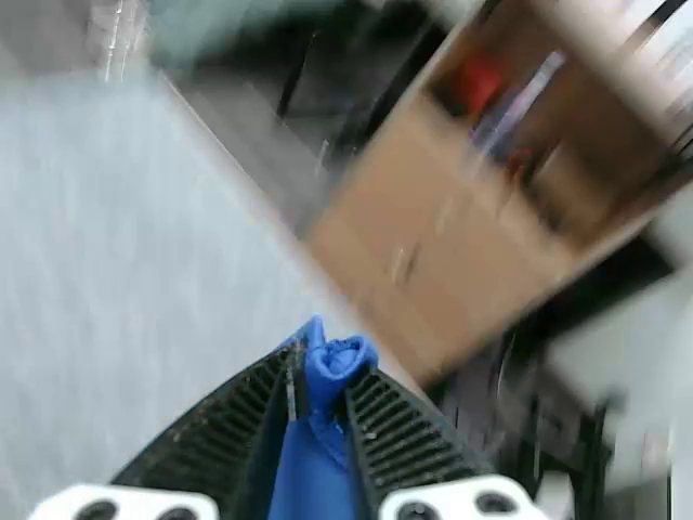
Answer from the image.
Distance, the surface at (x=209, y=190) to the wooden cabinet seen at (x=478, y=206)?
77.5 centimetres.
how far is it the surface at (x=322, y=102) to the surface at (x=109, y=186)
166.2 centimetres.
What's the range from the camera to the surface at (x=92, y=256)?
40.9 centimetres.
